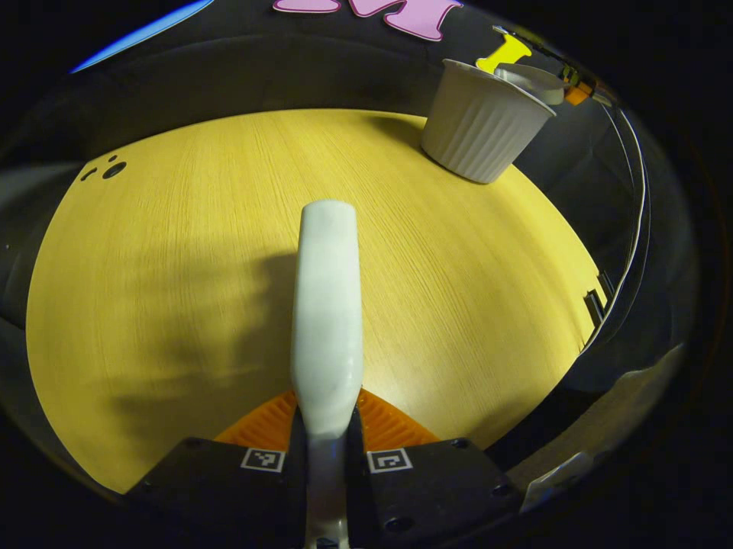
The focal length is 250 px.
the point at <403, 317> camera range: 216 millimetres
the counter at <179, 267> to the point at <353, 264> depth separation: 51 millimetres
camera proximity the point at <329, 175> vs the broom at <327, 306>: the broom at <327, 306>
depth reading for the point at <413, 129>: 443 millimetres
